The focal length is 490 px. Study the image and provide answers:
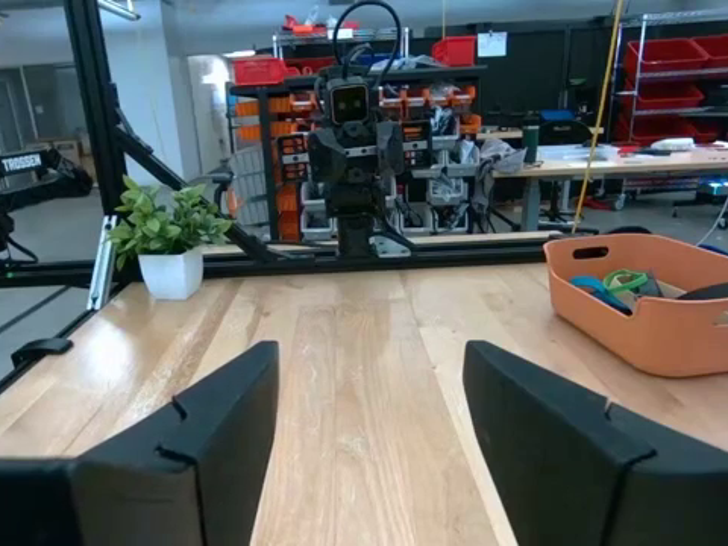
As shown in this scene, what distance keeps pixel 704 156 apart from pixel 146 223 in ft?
8.629

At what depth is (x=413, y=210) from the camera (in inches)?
91.38

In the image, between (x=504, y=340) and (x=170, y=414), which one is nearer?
(x=170, y=414)

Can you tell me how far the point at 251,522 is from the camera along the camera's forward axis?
0.277 ft

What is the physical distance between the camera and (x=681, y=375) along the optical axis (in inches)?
17.57

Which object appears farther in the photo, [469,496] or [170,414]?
[469,496]

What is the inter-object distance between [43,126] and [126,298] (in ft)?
13.940

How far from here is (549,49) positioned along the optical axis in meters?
3.973

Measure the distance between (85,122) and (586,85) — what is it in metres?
4.247

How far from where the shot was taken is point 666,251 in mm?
587

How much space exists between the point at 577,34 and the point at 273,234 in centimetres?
304.0

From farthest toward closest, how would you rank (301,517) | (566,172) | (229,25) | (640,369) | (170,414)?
(229,25) → (566,172) → (640,369) → (301,517) → (170,414)

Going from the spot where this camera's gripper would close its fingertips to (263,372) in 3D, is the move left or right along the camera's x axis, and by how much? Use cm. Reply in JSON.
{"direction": "left", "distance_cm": 1.9}

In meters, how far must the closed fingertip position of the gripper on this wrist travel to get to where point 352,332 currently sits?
0.442

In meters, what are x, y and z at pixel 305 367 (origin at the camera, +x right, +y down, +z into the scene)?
(-0.058, 0.092, 0.476)

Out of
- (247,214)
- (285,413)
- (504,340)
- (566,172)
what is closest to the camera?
(285,413)

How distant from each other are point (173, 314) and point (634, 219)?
3991mm

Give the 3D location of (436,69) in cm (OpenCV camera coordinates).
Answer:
(31.7, -91.3, 224.5)

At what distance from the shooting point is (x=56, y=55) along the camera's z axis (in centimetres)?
381.0

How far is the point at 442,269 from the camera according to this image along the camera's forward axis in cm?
74.6

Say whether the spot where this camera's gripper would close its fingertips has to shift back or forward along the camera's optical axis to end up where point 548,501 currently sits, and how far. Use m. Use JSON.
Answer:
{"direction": "back", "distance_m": 0.032}

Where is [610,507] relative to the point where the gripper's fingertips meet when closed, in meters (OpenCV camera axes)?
(0.030, 0.010, -0.046)

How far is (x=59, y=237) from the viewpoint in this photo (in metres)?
3.715

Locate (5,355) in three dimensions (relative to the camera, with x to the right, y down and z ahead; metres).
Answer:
(-1.663, 0.384, 2.135)

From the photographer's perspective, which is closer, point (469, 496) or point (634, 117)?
point (469, 496)

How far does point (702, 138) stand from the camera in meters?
4.096

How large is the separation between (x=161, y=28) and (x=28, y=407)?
170.64 inches
